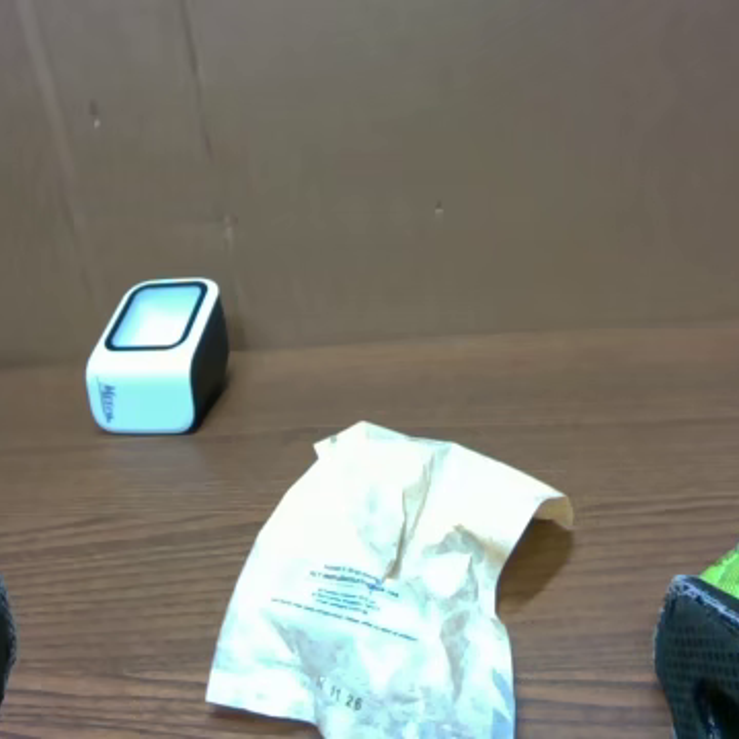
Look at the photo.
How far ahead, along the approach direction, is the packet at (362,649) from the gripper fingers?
Around 12.5 cm.
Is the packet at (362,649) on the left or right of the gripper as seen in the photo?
Right.
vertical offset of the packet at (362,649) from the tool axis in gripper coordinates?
Down 14.4 cm.
